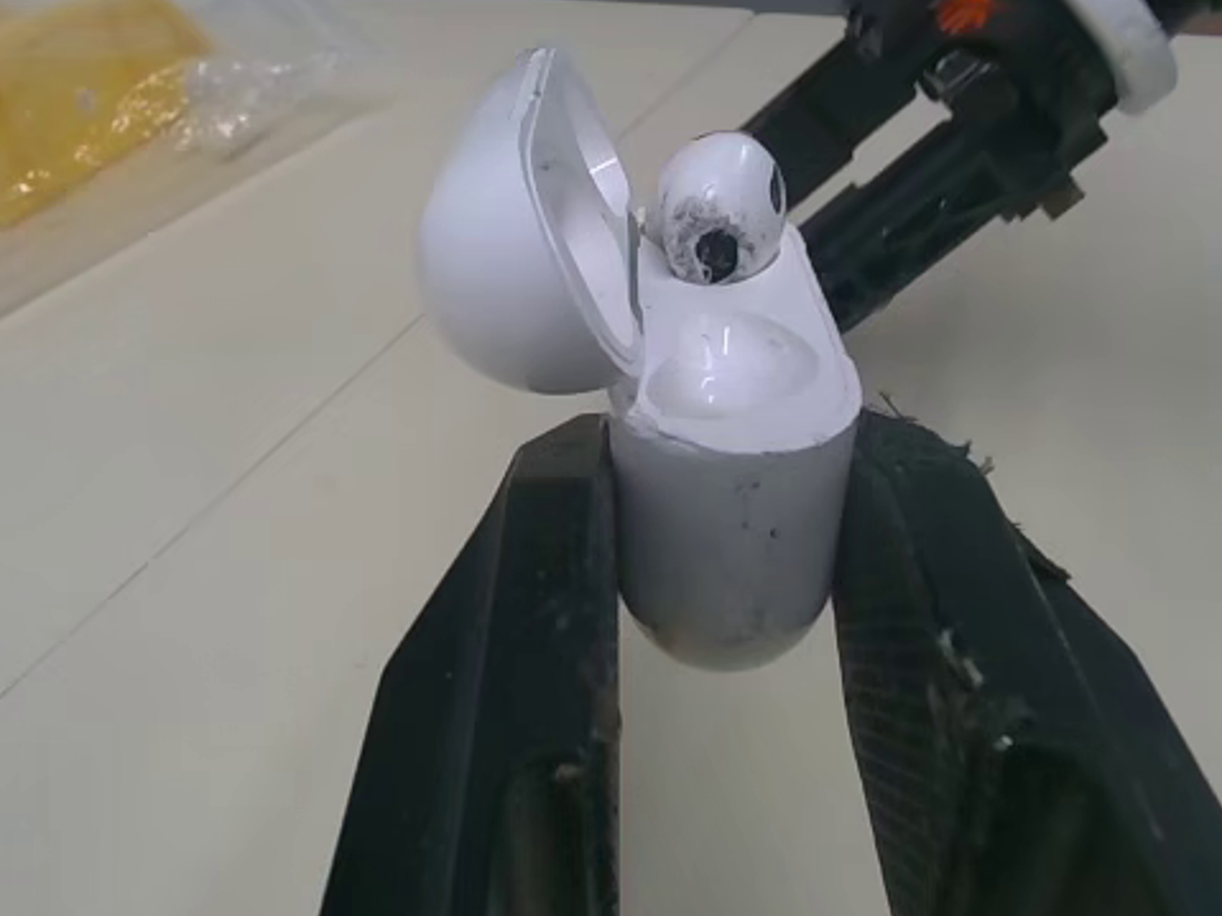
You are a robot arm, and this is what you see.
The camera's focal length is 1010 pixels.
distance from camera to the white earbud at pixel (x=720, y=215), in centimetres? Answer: 8.8 cm
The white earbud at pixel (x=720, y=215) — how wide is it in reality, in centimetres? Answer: 1.1 cm
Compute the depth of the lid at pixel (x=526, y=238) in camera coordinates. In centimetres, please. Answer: 7.6 cm
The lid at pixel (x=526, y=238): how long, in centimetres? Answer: 2.8 cm
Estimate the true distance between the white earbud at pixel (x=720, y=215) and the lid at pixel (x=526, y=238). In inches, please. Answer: 0.8 in
